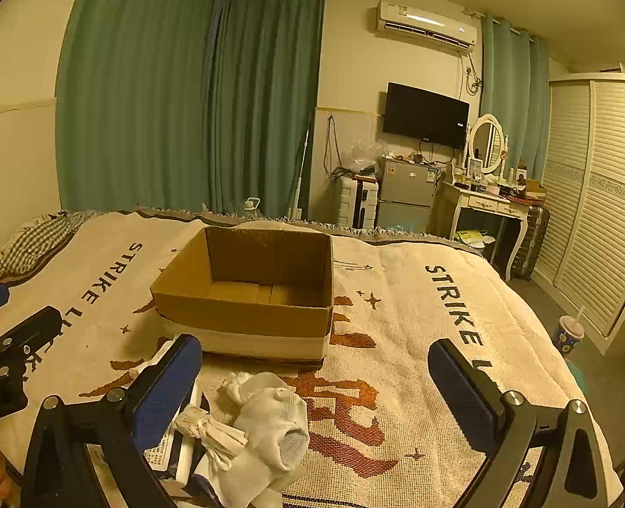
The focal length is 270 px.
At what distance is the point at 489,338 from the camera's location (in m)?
0.363

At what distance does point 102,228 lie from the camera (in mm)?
623

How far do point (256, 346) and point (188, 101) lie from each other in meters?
2.037

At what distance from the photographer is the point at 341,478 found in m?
0.185

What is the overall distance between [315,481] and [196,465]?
109mm

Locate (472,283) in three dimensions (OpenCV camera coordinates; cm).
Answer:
(32.8, 5.9, 48.8)

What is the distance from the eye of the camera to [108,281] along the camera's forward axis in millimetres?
458

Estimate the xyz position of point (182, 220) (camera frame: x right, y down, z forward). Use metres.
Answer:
(-0.365, -0.094, 0.700)

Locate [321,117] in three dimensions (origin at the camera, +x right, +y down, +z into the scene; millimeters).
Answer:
(74, -1112, 2021)

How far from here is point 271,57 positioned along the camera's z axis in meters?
1.846

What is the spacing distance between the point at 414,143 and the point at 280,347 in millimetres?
2161

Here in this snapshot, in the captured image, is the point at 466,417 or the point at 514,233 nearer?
the point at 466,417

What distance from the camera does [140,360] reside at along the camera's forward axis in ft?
1.022

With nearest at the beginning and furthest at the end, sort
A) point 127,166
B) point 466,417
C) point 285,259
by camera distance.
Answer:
point 466,417, point 285,259, point 127,166

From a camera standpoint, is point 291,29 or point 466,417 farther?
point 291,29

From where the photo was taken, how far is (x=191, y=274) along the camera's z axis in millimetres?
391

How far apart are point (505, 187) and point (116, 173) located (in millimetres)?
2707

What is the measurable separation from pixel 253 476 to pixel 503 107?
9.012ft

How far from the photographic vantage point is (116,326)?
13.95 inches

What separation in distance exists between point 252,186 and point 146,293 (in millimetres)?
1990

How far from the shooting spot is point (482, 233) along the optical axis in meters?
2.015

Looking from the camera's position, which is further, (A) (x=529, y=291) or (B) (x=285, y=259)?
(A) (x=529, y=291)

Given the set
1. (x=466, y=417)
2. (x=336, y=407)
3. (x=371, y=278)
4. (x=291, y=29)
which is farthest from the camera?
(x=291, y=29)
